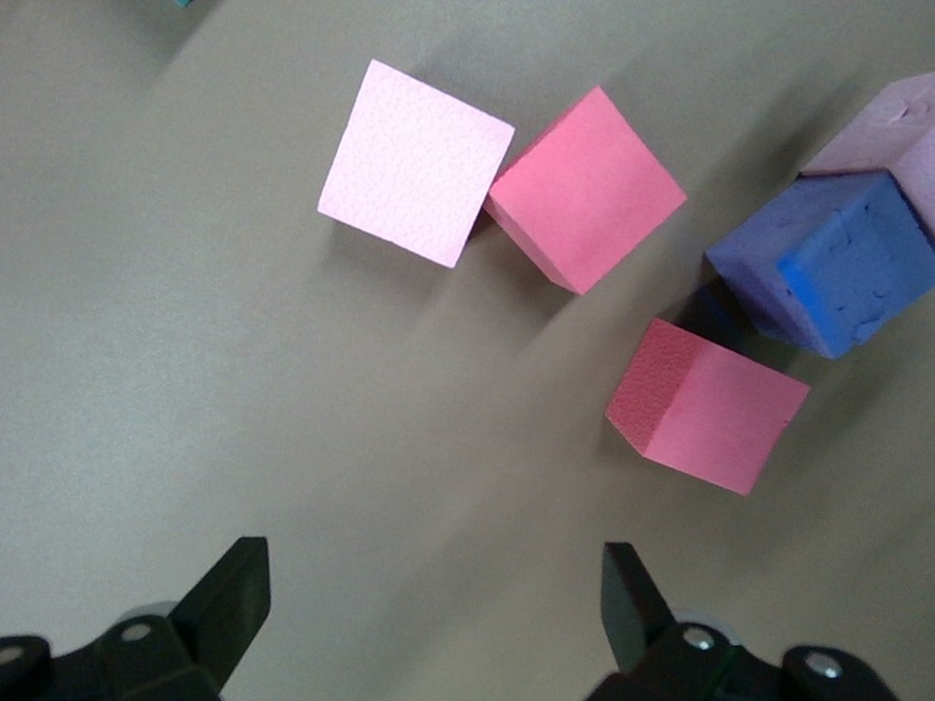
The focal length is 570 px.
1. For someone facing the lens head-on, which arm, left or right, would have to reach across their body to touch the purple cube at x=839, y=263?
Right.
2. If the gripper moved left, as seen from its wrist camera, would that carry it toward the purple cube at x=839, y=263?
No.
